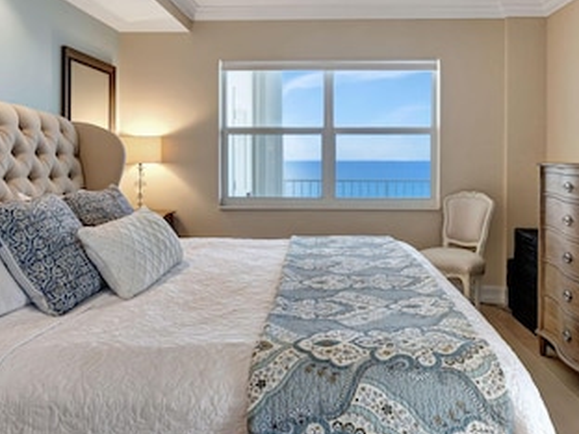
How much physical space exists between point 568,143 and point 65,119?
3609 mm

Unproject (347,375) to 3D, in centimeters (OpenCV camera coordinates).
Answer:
(15, 38, 119)

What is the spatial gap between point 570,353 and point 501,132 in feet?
6.55

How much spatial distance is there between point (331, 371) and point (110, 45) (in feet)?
11.6

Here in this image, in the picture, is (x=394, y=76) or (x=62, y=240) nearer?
(x=62, y=240)

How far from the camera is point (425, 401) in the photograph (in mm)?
1153

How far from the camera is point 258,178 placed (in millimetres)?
4289

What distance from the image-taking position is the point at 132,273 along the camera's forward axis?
73.3 inches

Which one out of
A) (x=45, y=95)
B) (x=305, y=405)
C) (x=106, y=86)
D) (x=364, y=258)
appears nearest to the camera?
(x=305, y=405)

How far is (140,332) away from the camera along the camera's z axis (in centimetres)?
141

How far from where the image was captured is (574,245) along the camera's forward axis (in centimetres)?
243

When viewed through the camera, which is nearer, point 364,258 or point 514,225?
point 364,258

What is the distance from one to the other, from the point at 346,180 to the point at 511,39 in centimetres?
182

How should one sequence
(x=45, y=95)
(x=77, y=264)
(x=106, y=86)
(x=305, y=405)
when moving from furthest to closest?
(x=106, y=86) → (x=45, y=95) → (x=77, y=264) → (x=305, y=405)

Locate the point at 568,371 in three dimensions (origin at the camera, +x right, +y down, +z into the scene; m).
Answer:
(1.60, 0.87, 2.70)

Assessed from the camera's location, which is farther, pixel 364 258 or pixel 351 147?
pixel 351 147

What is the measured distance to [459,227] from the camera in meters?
3.84

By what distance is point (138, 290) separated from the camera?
1.86 metres

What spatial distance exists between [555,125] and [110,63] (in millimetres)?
3633

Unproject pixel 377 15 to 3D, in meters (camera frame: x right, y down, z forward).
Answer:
(0.75, -1.70, 3.77)

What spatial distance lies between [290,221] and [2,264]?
8.59 feet

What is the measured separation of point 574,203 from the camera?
2409 millimetres

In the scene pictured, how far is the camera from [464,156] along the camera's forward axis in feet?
12.8
